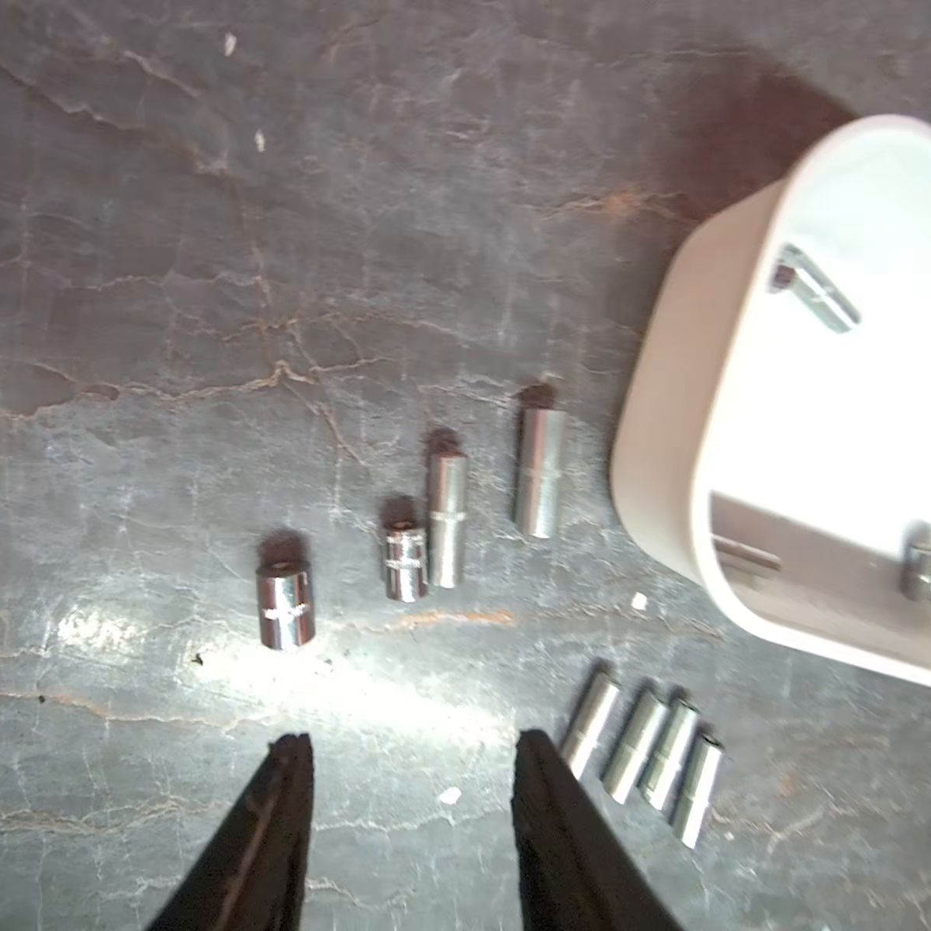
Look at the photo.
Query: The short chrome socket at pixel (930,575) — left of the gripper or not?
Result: no
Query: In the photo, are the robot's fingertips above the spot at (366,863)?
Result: Yes.
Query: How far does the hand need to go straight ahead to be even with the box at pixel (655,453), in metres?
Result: Close to 0.10 metres.
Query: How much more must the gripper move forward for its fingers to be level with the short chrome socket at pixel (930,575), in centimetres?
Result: 15 centimetres.
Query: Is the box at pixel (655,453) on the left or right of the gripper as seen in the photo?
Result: Right, judging by the image.
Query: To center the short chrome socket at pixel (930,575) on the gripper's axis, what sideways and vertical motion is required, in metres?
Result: Move the gripper 0.27 metres to the right and 0.08 metres down.
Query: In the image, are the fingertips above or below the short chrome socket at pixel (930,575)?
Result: In the image, the fingertips are below the short chrome socket at pixel (930,575).
